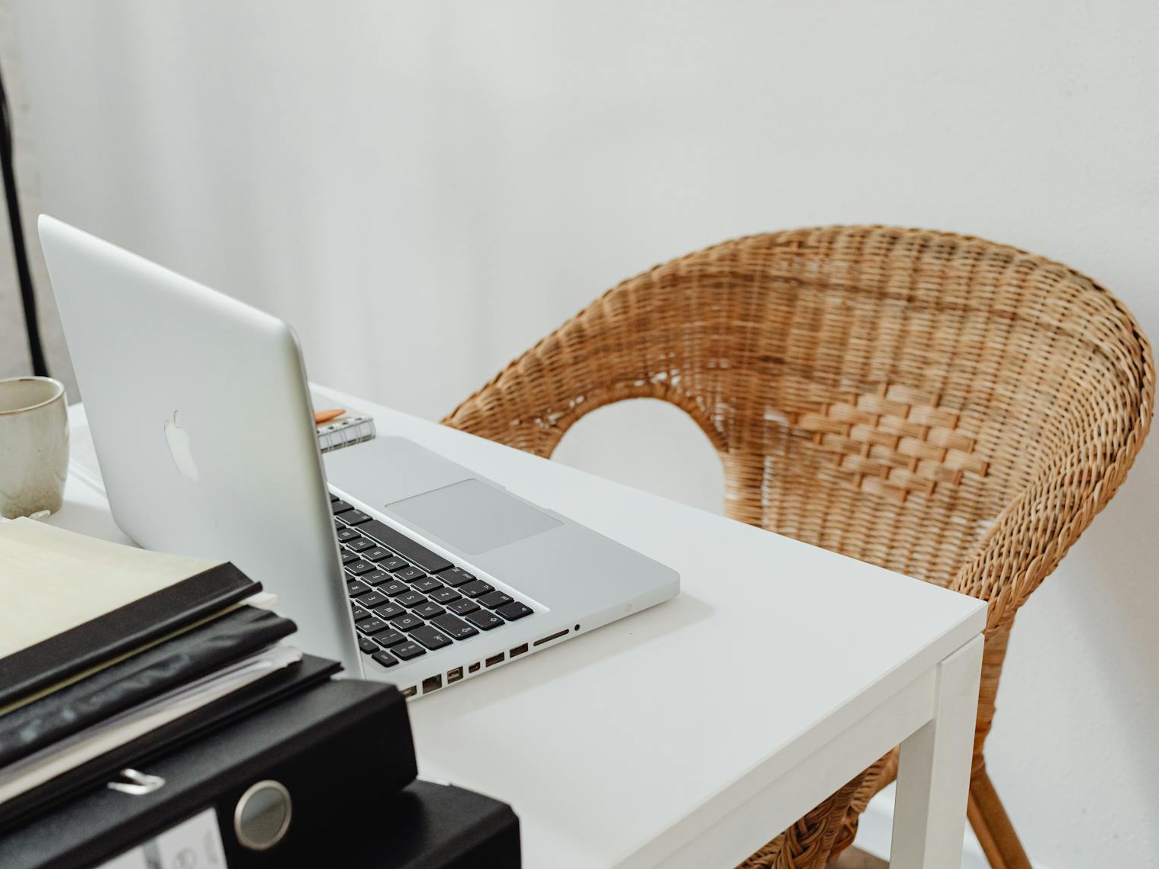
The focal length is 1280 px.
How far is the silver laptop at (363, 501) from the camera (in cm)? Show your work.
Edges: (40, 215), (653, 606)
Actual size: about 42.2 cm
Size in the image = sqrt((653 - 40)^2 + (606 - 215)^2) = 727 px
Distance = focal length * actual size / size in the image = 1280 * 42.2 / 727 = 74.3 cm
